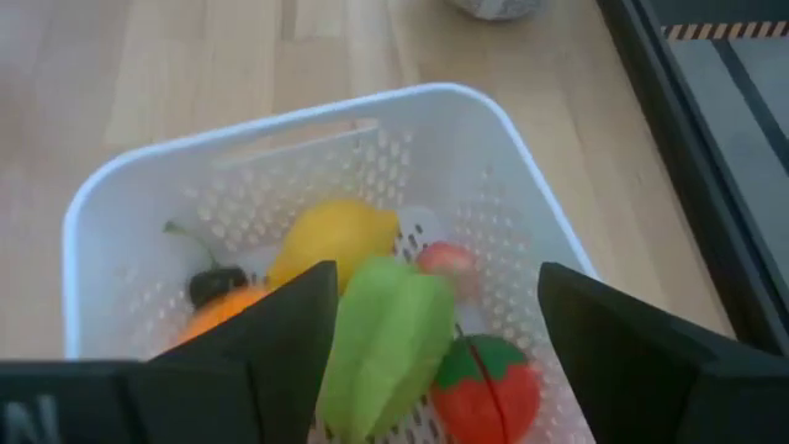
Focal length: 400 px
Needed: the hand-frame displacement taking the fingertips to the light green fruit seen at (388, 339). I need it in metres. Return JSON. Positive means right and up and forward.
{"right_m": -0.012, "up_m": -0.038, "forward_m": 0.027}

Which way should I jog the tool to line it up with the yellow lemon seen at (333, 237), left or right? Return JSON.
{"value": "left"}

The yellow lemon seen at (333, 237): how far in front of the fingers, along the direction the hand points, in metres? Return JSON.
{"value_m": 0.058}

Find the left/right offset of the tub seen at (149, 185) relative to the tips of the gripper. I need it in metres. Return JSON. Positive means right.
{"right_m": -0.094}

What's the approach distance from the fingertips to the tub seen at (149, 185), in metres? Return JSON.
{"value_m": 0.036}

